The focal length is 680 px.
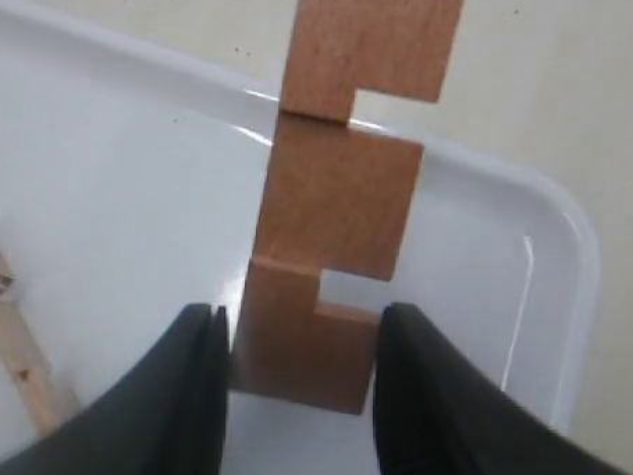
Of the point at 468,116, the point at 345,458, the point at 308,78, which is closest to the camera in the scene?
the point at 345,458

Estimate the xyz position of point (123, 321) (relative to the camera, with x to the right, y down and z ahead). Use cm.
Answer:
(-6.1, 2.6, 21.6)

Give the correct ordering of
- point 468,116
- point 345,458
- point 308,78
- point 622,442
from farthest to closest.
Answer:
1. point 468,116
2. point 622,442
3. point 308,78
4. point 345,458

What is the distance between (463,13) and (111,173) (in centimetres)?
13.8

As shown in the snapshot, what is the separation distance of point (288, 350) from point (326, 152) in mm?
35

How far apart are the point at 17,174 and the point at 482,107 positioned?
16.0cm

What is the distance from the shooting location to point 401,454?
0.072 m

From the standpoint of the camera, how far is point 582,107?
0.789 ft

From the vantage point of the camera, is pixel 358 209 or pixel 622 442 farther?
pixel 622 442

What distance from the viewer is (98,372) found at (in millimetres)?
212

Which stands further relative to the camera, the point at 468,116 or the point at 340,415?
the point at 468,116

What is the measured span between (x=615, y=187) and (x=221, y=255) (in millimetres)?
134

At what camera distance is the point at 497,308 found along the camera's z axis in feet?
0.729

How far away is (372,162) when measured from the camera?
0.114 metres

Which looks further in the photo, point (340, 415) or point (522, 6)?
point (522, 6)

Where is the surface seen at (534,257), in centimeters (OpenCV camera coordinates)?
(7.2, 0.6, 22.6)

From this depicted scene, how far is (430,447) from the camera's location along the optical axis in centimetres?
7.3

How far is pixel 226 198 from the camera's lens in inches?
8.95

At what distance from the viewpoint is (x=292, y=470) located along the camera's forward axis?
9.5 centimetres

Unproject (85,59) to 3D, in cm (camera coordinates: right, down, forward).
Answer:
(-8.1, -6.2, 23.8)

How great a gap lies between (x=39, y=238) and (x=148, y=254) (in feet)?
0.116

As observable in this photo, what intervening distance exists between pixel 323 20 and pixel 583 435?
0.164m

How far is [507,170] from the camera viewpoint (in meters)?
0.230
